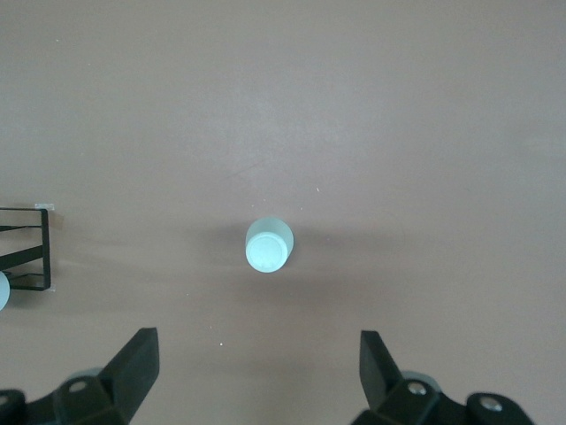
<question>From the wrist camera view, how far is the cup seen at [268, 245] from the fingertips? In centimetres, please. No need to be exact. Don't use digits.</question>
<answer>Thirty centimetres</answer>
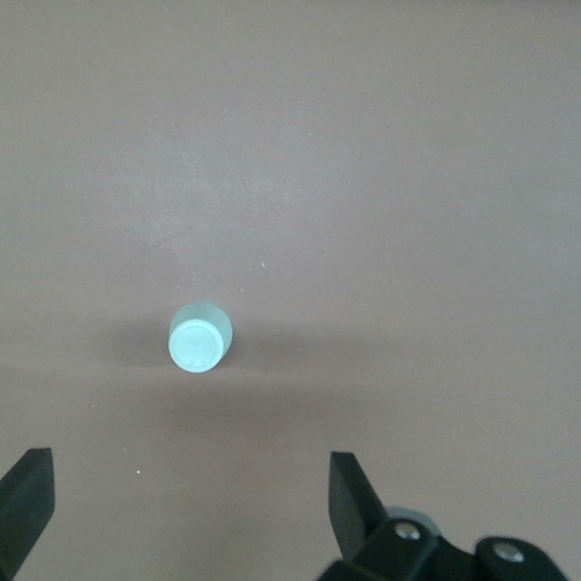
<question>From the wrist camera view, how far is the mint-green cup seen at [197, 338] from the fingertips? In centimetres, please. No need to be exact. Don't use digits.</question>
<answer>Thirty-two centimetres</answer>
